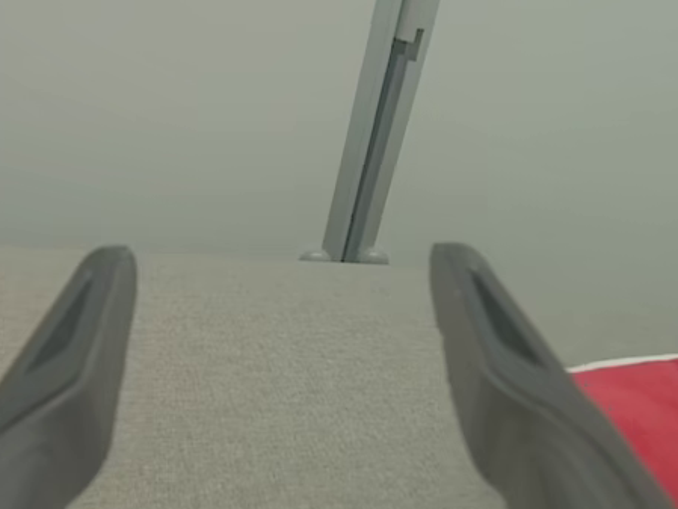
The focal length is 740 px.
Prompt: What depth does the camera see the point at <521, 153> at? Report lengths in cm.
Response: Around 86.4 centimeters.

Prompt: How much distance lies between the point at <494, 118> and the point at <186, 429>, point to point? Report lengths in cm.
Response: I get 61.4 centimeters.

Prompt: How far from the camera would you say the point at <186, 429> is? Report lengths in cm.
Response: Somewhere near 31.4 centimeters.

